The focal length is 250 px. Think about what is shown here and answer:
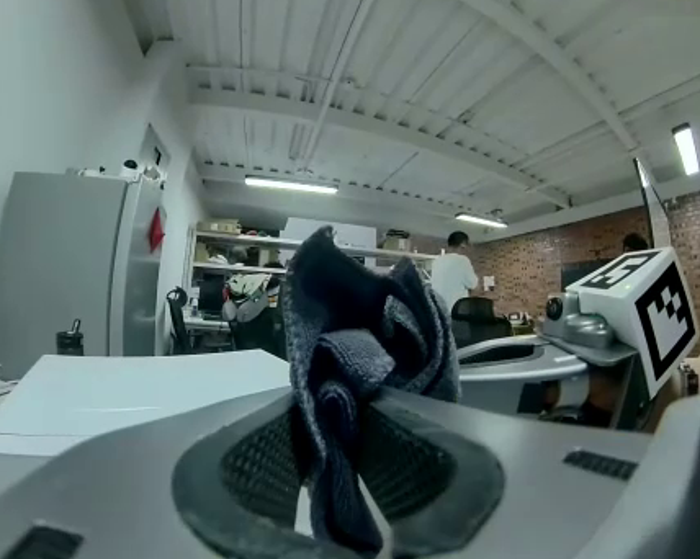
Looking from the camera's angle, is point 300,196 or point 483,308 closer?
point 483,308

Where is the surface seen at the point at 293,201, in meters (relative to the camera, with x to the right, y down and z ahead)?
(-0.896, -1.251, 3.774)

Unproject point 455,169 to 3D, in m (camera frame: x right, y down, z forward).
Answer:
(1.456, -1.484, 3.076)

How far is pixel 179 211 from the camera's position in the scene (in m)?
2.407

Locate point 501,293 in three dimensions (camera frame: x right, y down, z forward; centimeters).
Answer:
(302.2, 29.7, 458.6)

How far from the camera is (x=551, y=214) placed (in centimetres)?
364.3

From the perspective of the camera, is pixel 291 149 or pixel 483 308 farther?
pixel 291 149

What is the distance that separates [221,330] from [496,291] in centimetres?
490.7

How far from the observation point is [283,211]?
3782mm

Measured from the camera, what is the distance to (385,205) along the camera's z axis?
13.779ft

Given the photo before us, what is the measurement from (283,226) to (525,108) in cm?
385.6

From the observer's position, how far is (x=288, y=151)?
2.845m

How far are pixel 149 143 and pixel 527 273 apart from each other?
5512 millimetres

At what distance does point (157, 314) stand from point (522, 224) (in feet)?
18.243

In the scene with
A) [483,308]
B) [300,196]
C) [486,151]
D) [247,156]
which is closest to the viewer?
[483,308]

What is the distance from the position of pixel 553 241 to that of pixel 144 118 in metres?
5.520

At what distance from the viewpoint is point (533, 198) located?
3.595 meters

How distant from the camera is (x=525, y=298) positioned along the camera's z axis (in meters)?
4.123

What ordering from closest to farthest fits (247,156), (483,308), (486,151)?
(483,308), (486,151), (247,156)

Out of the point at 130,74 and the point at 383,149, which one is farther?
the point at 383,149

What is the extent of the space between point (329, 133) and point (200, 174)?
2.005m

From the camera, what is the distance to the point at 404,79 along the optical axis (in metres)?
1.682

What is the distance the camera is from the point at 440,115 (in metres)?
2.081
